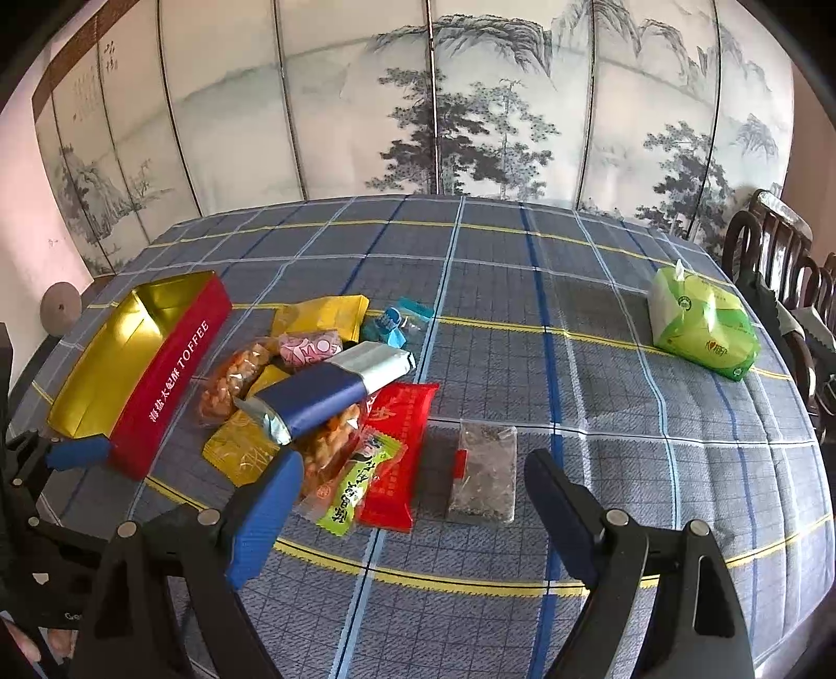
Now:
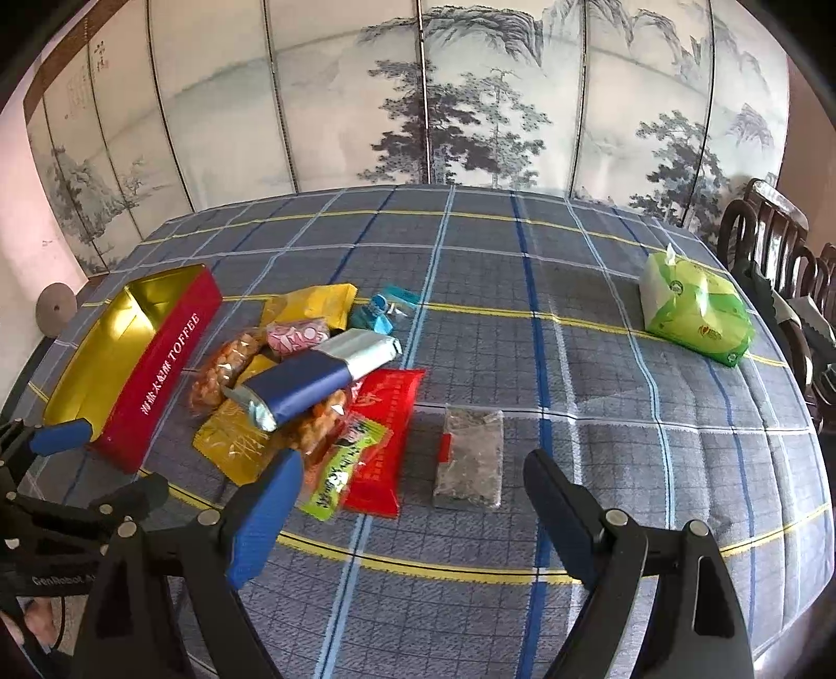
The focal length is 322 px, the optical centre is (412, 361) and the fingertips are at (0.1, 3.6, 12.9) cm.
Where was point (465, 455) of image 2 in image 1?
[480, 471]
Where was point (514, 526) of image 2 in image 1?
[525, 540]
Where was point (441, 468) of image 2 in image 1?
[456, 484]
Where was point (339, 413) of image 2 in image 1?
[353, 427]
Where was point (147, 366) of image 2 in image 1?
[155, 372]
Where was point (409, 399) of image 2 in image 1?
[423, 413]
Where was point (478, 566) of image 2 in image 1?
[490, 579]
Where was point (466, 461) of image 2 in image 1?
[480, 477]
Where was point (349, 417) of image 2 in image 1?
[364, 431]
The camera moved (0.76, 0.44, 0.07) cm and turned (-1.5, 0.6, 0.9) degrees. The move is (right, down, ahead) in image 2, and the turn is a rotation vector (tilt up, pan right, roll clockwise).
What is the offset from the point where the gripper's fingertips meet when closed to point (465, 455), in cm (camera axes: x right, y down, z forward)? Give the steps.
Match in image 1: (480, 471)
Lens distortion: too large to triangulate
Estimated depth ≈ 16.9 cm
Right of the camera ≈ 2.9 cm
Down from the camera ≈ 5.1 cm
Offset = (right, down, depth) − fingertips = (2.9, 5.1, 16.9) − (0.1, 3.6, 12.9) = (2.8, 1.5, 4.0) cm
Between the fingers? no
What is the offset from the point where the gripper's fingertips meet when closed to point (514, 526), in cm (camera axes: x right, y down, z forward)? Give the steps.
Match in image 1: (525, 540)
Lens distortion: too large to triangulate
Estimated depth ≈ 16.3 cm
Right of the camera ≈ 5.9 cm
Down from the camera ≈ 9.6 cm
Offset = (right, down, depth) − fingertips = (5.9, 9.6, 16.3) − (0.1, 3.6, 12.9) = (5.8, 6.0, 3.4) cm
Between the fingers? no
